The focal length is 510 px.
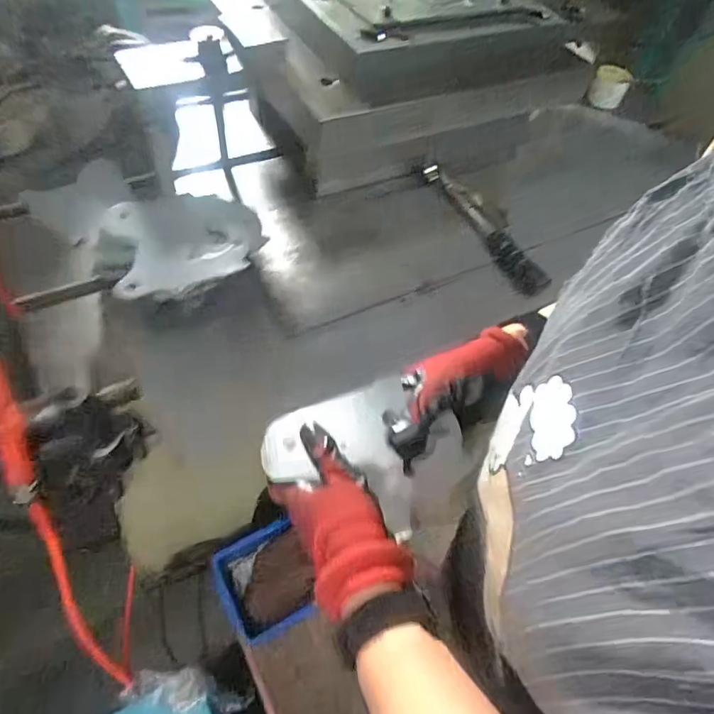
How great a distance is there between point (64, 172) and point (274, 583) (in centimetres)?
84.7

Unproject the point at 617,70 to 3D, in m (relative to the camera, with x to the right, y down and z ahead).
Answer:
(0.480, -0.528, 0.938)

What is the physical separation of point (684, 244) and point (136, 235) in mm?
462

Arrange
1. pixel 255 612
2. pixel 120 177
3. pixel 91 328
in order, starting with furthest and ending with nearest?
pixel 255 612 → pixel 120 177 → pixel 91 328

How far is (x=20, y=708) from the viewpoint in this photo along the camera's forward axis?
1.20 metres

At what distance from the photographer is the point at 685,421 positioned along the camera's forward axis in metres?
0.19

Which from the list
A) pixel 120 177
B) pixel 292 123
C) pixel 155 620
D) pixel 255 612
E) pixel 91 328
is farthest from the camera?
pixel 155 620

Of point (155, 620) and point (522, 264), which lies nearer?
point (522, 264)

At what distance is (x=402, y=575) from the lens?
32.5 centimetres

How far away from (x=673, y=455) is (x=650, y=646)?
6.4cm

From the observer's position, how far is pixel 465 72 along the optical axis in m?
0.62

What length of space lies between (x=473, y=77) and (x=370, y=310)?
0.32 metres

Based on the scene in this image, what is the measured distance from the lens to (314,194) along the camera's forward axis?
718 mm

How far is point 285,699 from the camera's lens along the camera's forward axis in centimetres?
108.7

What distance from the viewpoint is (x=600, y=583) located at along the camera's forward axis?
0.19 m

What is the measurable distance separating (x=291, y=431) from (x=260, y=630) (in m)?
0.78

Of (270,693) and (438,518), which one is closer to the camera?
(438,518)

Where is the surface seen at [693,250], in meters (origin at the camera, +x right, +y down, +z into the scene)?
(0.148, -0.047, 0.224)

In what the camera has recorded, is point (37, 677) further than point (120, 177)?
Yes

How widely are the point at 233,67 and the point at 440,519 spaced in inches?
22.29

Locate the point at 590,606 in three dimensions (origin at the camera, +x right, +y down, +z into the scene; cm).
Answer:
(8.7, 9.3, 18.9)

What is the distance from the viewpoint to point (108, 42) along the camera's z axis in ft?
2.27

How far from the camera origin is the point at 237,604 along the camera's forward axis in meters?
1.02
